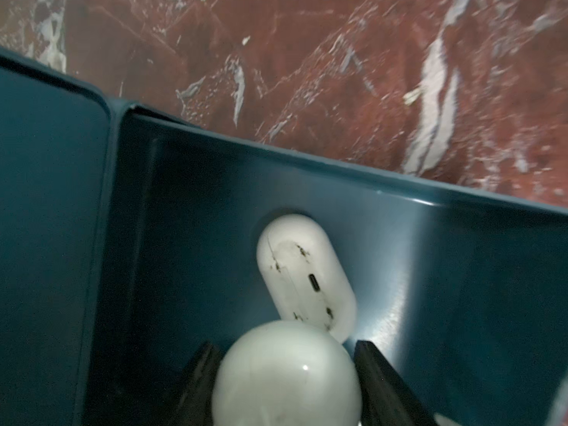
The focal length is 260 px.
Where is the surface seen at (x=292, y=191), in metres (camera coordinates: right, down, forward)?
(0.005, -0.012, 0.151)

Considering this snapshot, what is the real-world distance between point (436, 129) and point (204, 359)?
0.465 feet

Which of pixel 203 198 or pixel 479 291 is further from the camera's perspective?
pixel 203 198

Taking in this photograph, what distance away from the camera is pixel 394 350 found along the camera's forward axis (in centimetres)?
14.4

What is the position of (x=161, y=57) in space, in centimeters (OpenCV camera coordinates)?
(-8.2, -9.8, 17.1)

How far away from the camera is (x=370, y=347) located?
88 mm

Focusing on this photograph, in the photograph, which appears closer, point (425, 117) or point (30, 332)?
point (30, 332)

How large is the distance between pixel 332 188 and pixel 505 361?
3.76 inches

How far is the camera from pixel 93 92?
78 millimetres

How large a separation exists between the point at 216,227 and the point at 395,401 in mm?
127

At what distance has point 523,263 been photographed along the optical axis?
9.2cm

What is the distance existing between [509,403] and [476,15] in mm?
154

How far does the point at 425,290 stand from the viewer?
0.448 feet

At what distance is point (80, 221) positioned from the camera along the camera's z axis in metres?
0.08

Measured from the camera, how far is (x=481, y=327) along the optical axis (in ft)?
0.35

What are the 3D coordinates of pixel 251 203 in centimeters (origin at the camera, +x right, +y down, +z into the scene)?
(-2.0, -0.6, 15.8)

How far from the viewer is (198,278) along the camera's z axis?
0.17 m

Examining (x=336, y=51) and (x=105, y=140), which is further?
(x=336, y=51)

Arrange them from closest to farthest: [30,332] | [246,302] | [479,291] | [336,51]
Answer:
[30,332], [479,291], [336,51], [246,302]

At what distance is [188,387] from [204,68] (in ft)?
0.53

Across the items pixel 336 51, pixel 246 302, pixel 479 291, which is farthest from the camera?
pixel 246 302

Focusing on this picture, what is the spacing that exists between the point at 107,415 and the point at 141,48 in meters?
0.23

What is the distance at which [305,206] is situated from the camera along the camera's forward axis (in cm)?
15.1
